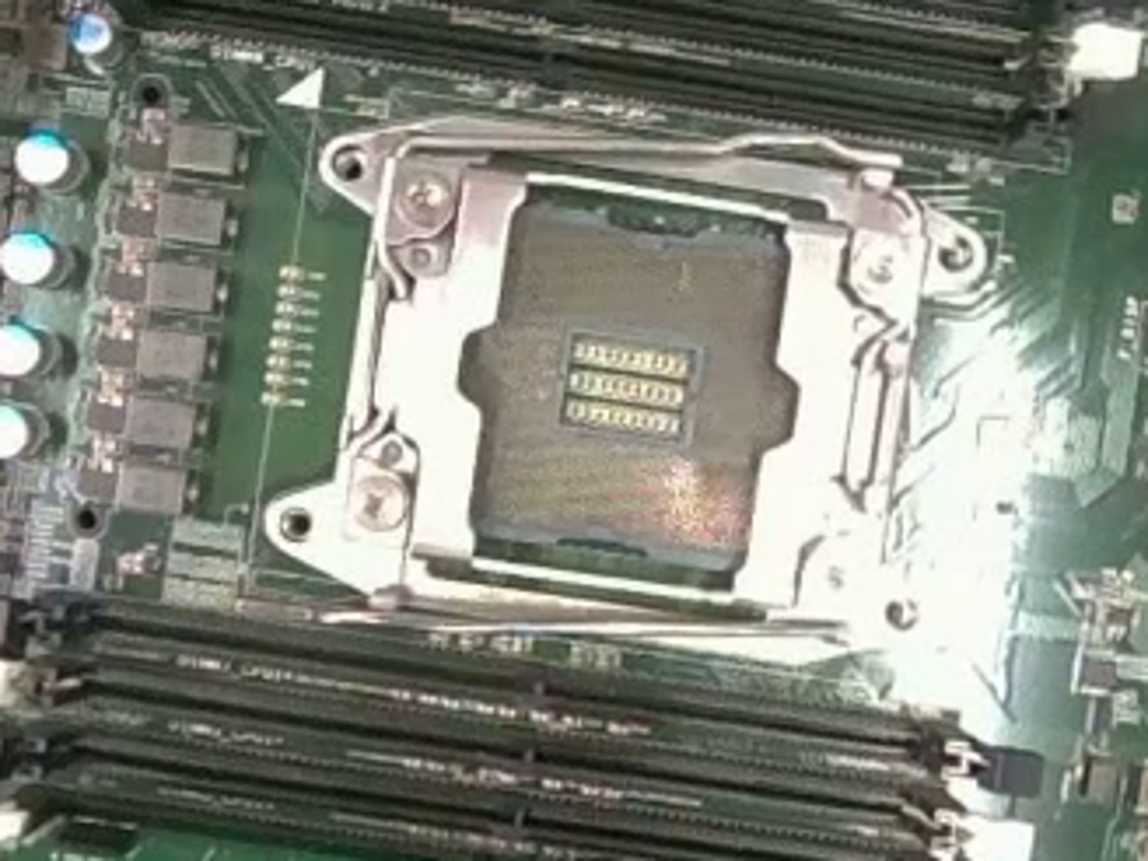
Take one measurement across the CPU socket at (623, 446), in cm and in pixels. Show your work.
True size ≈ 7.4 cm
Opposite edges: (610, 624), (646, 142)
Size in the image = √((646 - 610)² + (624 - 142)²) = 483 px
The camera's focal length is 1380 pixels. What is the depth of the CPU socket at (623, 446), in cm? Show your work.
Depth = focal length · true size / size in the image = 1380 · 7.4 / 483 = 21.1 cm
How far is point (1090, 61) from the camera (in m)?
0.196
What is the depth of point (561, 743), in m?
0.213
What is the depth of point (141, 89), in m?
0.213
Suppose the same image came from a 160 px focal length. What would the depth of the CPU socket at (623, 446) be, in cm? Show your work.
Depth = focal length · true size / size in the image = 160 · 7.4 / 483 = 2.5 cm
